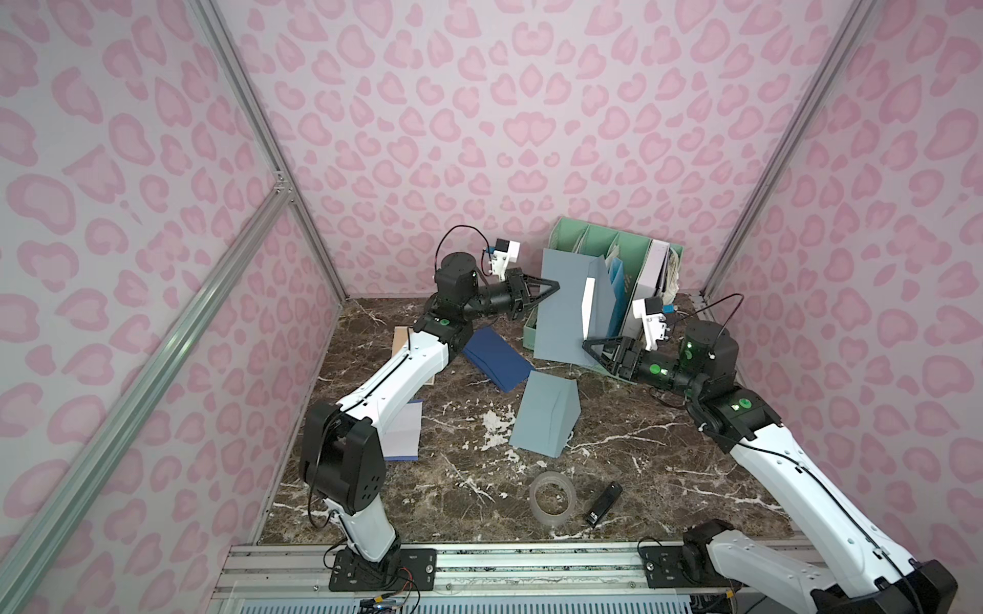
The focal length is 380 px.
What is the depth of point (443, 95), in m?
0.84
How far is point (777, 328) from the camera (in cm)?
97.6
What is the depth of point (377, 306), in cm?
121.7
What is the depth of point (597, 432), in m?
0.94
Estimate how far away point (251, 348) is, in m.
0.86
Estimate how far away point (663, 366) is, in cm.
60.1
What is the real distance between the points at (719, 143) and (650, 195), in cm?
18.6
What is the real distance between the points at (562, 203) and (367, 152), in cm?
51.0
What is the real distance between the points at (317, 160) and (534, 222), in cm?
57.3
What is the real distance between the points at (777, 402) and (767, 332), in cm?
18.2
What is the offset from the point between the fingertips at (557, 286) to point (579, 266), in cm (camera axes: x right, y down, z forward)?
4.5, -3.9, 1.8
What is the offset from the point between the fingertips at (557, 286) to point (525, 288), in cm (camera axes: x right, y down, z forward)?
-6.3, 0.8, -3.3
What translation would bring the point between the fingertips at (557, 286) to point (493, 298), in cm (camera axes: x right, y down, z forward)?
-11.9, 2.7, -4.8
